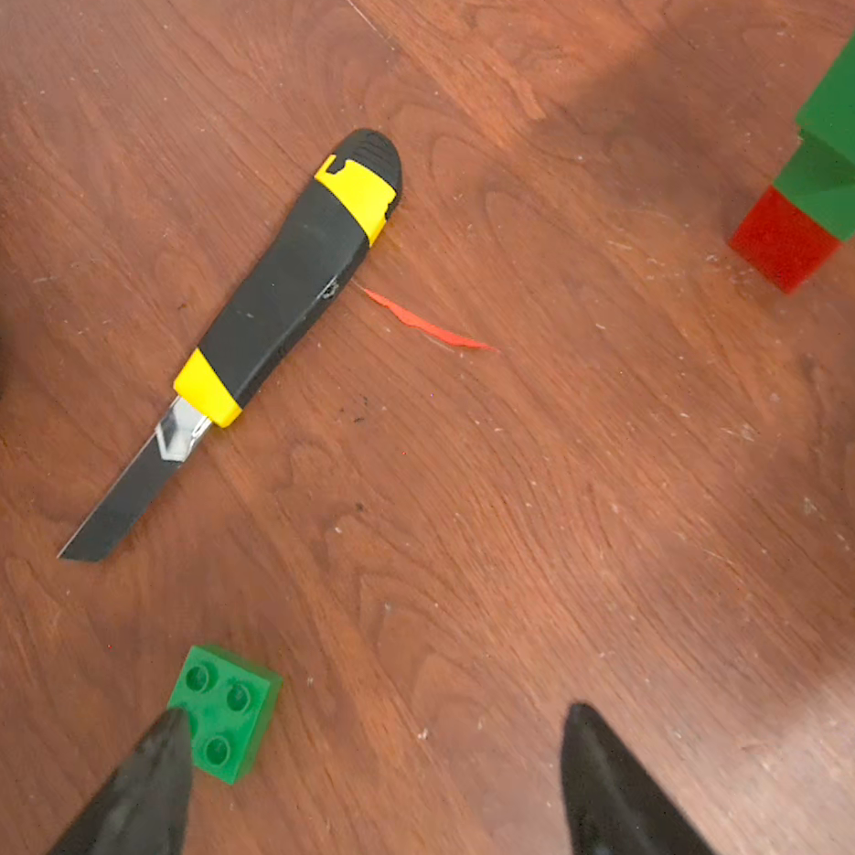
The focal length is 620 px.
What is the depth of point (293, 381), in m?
0.27
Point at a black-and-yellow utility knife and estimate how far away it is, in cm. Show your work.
Location: (300, 273)
Edges: (107, 555), (389, 141)
Size in the image = sqrt((389 - 107)**2 + (555 - 141)**2) = 501 px
Physical size ~ 20.4 cm
Depth = focal length * physical size / size in the image = 620 * 20.4 / 501 = 25.2 cm
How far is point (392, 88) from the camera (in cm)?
30.7
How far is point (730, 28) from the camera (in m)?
0.30
